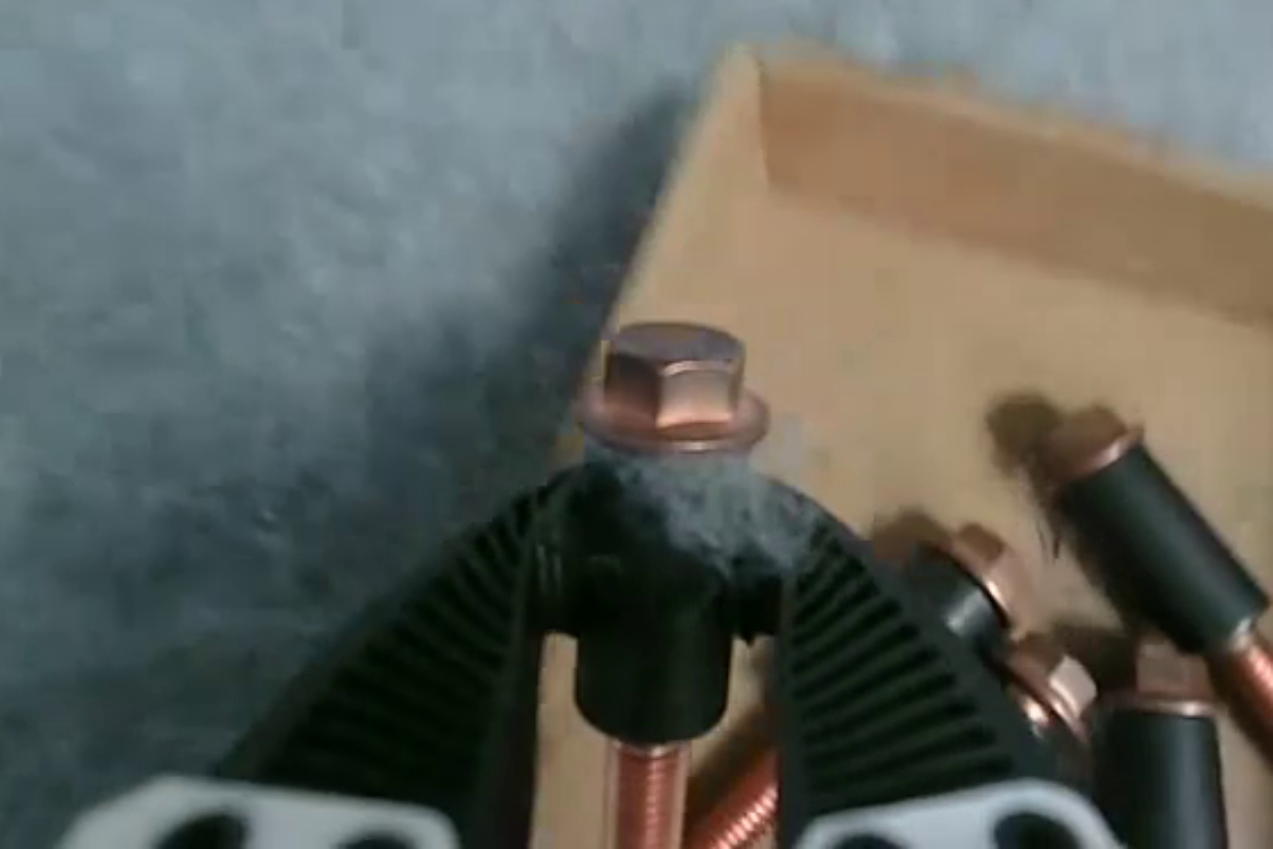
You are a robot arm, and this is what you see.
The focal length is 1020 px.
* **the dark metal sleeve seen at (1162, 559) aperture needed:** 2 cm.
